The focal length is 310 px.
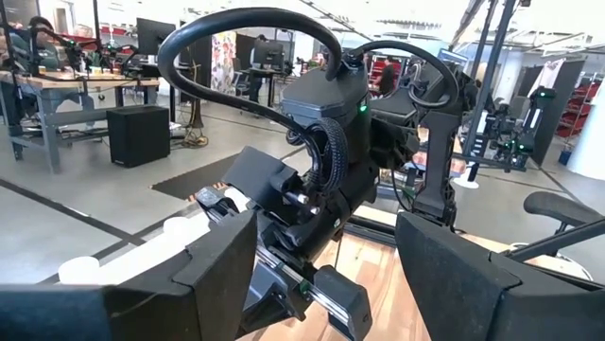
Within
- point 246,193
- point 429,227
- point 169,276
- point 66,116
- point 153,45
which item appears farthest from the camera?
point 153,45

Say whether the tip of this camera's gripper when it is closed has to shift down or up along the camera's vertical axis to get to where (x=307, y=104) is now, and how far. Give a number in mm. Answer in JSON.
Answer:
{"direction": "up", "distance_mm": 67}

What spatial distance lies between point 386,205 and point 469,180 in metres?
1.73

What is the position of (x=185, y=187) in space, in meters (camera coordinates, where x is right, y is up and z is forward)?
(-1.124, -0.132, 2.896)

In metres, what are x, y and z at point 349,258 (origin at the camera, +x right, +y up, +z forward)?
(0.098, -0.185, 0.666)

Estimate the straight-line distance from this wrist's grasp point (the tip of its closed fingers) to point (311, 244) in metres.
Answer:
0.13

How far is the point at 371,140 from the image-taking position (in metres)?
0.26

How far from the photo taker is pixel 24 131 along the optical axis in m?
3.05

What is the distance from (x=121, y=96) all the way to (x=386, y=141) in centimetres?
425.7

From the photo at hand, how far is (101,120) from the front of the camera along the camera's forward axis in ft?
11.10

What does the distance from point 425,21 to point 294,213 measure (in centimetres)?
508.7

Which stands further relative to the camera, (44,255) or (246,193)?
(44,255)

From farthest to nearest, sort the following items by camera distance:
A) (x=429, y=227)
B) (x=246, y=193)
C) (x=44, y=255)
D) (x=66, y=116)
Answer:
(x=66, y=116) → (x=44, y=255) → (x=246, y=193) → (x=429, y=227)

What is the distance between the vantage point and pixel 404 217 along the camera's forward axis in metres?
0.10

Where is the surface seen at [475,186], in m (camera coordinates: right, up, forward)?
(2.100, -0.160, 3.748)

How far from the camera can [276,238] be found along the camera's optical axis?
229 mm

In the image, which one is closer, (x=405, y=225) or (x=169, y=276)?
(x=169, y=276)

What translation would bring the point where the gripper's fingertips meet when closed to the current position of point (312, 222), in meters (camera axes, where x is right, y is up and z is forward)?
(-0.004, -0.018, 0.123)

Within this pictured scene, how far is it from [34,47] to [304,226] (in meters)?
3.58

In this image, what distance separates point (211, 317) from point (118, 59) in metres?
4.41

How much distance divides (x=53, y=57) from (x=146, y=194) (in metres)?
1.64

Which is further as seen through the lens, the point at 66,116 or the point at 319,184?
the point at 66,116

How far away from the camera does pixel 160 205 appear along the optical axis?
2.51m

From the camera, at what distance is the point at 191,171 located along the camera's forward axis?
3.27 m

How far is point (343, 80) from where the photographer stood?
0.741ft

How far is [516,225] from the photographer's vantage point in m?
2.81

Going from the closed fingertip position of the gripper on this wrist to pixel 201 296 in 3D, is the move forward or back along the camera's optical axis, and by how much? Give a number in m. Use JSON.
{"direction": "back", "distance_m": 0.049}
